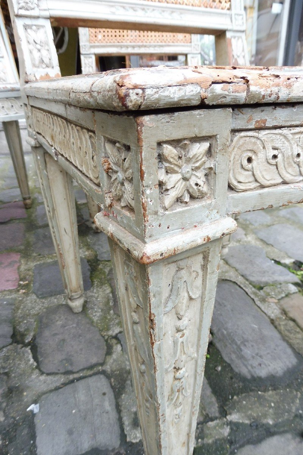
**Please report the distance between the lens and the tapered chair leg near (x=61, y=223). Use cm. Reply in plain English.**
From the lens, the tapered chair leg near (x=61, y=223) is about 65.5 centimeters away.

**closer to camera: the spot at pixel (x=85, y=319) or the carved flower motif near (x=183, y=171)? Reply in plain English.**
Weighing the spot at pixel (x=85, y=319) against the carved flower motif near (x=183, y=171) for camera distance, the nearer is the carved flower motif near (x=183, y=171).

**Between the spot at pixel (x=274, y=159) and the spot at pixel (x=4, y=366), which is at greater depth? Reply in plain English.**
Of the two, the spot at pixel (x=274, y=159) and the spot at pixel (x=4, y=366), the farther is the spot at pixel (x=4, y=366).

**Estimate how far from the lens the spot at pixel (x=103, y=344) is. Use cm. Reply in plain English.**
Relative to the camera, the spot at pixel (x=103, y=344) sits at a depth of 66.6 centimeters.

**What's the straight distance from the carved flower motif near (x=183, y=171) over to the spot at pixel (x=4, y=366), in cm? Reply in plain English.**
The segment joining the carved flower motif near (x=183, y=171) and the spot at pixel (x=4, y=366) has a length of 50.0 centimeters.

